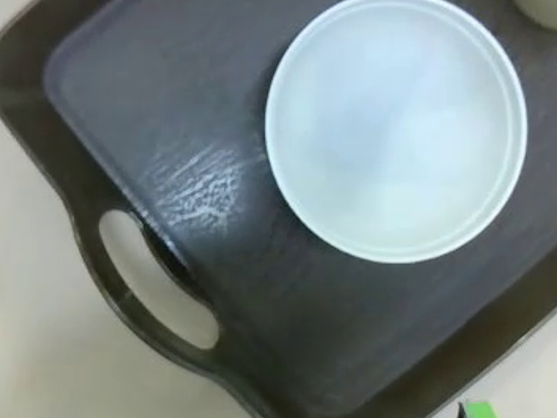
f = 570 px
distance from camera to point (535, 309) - 12 in
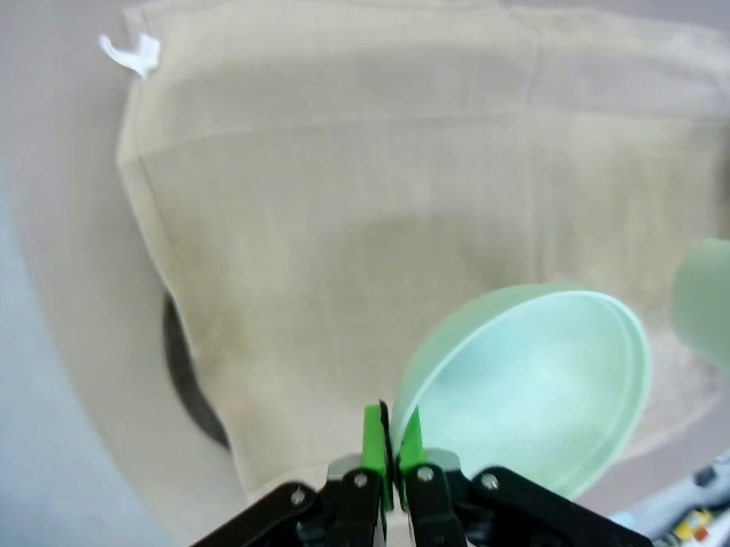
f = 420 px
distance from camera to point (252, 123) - 7 in
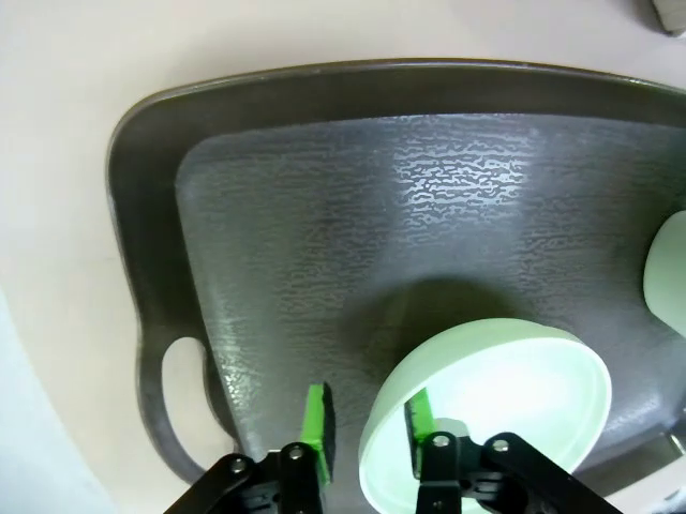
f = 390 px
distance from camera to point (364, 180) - 6 in
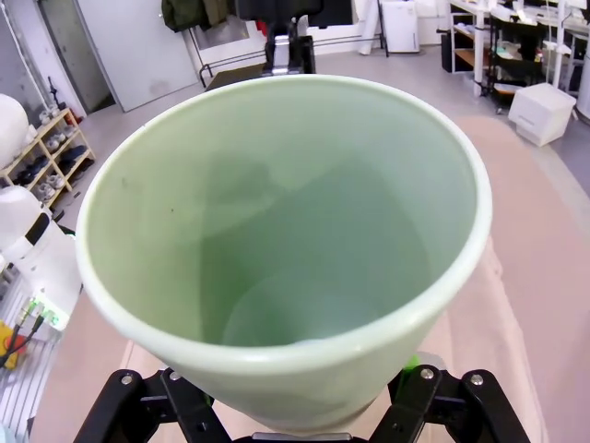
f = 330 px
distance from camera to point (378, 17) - 118 in
